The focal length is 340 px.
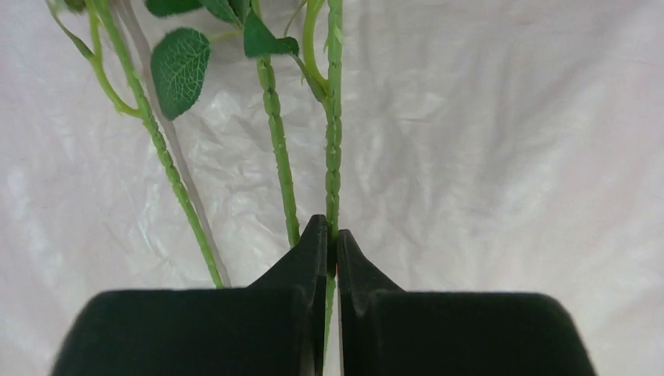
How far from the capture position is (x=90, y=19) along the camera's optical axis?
16.5 cm

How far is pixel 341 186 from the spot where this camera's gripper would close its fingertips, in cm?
4.0

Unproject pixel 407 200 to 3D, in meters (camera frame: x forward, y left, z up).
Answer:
(0.182, -0.037, -0.005)

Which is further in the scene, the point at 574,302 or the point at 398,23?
the point at 574,302

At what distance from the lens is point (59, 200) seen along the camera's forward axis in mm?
195

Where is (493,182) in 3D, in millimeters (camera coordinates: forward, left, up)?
(174, -80, 4)

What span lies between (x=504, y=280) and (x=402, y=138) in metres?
0.10

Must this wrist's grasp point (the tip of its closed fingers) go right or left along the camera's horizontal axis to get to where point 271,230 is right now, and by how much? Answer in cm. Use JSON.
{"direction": "left", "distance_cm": 3.7}

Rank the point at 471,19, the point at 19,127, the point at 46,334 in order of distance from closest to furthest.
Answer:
the point at 471,19 < the point at 19,127 < the point at 46,334

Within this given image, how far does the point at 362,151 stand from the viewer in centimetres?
17.7

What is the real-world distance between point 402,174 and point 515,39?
0.08m

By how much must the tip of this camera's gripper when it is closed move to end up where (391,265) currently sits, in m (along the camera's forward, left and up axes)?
(0.045, -0.031, -0.024)

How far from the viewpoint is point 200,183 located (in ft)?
0.62

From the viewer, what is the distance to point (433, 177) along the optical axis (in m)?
0.18

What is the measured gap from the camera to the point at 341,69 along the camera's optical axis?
167 millimetres

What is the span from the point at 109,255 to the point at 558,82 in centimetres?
26.3

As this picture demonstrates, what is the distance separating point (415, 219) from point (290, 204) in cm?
6.9

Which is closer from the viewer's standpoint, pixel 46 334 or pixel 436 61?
pixel 436 61

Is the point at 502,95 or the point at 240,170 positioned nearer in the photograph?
the point at 502,95

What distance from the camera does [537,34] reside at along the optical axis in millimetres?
156

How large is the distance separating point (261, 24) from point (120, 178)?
118mm

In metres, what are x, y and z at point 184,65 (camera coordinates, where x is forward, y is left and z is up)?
(0.146, 0.067, 0.055)

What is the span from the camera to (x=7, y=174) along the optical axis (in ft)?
0.63

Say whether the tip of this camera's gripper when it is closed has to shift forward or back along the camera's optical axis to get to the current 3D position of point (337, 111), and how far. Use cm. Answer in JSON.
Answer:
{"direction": "forward", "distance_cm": 2.3}

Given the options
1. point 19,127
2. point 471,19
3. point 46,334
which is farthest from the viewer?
point 46,334

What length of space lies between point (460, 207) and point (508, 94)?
0.06 metres

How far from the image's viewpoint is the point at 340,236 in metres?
0.12
